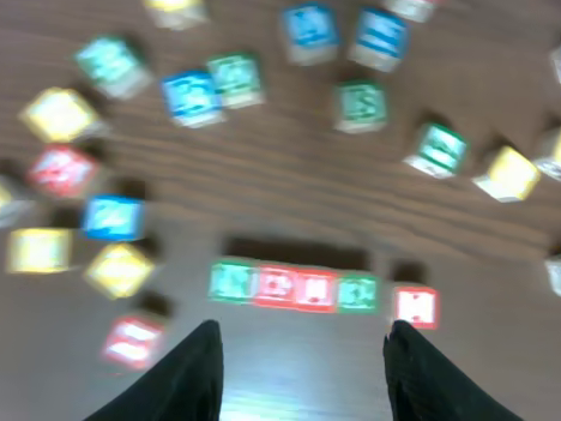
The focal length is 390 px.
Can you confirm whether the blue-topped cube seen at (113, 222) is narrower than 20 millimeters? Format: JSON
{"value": false}
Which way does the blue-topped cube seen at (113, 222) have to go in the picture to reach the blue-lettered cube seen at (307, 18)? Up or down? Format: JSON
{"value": "up"}
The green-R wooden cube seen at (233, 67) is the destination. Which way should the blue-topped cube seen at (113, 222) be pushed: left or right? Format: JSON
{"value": "right"}
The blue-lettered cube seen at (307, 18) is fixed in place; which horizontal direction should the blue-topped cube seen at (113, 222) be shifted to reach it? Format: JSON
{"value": "right"}
